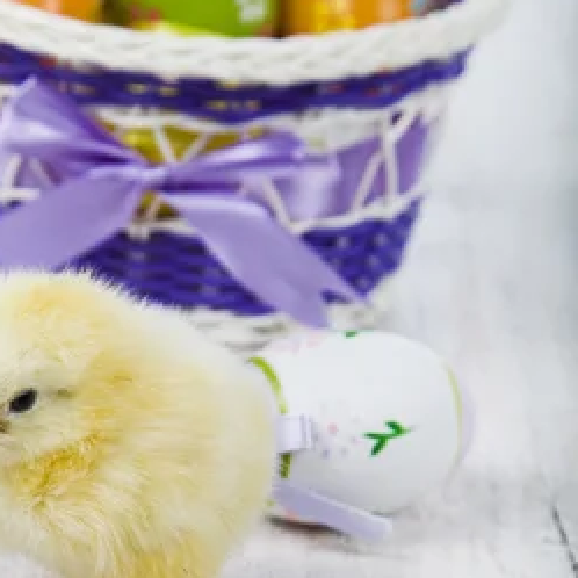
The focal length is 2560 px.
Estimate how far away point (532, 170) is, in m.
0.85
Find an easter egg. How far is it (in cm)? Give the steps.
Position in the image: (367, 416)
Edges: (254, 358), (456, 465)
Span in pixels = sqrt((456 - 254)^2 + (465 - 358)^2) = 229 px
Actual span: about 5.2 cm
Distance = focal length * actual span / span in pixels = 2560 * 5.2 / 229 = 58.1 cm
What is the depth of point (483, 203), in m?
0.83
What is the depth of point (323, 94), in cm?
63.4
